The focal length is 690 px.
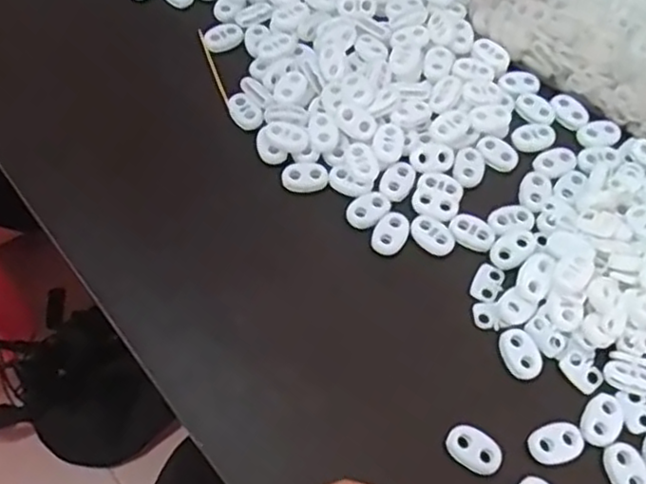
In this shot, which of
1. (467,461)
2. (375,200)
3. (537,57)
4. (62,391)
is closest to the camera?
(467,461)

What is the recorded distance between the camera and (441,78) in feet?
1.200

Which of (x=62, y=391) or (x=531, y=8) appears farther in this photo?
(x=62, y=391)

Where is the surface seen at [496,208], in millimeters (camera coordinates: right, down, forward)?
(84, -16, 338)

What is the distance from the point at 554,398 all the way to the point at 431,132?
141 millimetres

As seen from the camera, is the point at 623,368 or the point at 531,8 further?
the point at 531,8

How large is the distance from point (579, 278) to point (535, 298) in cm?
2.1

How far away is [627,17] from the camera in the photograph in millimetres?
374

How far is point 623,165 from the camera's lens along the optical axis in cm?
34.8

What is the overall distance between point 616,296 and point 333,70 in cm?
17.6

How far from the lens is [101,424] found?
1.017 meters

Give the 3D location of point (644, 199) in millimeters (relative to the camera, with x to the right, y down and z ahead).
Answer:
(154, -20, 333)

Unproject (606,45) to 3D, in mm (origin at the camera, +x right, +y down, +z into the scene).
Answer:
(149, -104, 366)

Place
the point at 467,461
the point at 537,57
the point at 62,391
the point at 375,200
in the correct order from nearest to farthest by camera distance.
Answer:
1. the point at 467,461
2. the point at 375,200
3. the point at 537,57
4. the point at 62,391

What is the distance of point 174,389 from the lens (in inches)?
11.60

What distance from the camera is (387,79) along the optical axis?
1.186 feet

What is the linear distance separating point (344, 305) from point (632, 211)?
0.476 ft

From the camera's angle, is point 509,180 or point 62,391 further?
point 62,391

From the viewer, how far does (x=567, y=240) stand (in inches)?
12.71

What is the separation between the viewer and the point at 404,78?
364 mm

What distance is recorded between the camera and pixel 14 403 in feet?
3.207

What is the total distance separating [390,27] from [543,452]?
0.232 m

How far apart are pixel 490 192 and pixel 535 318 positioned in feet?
0.229
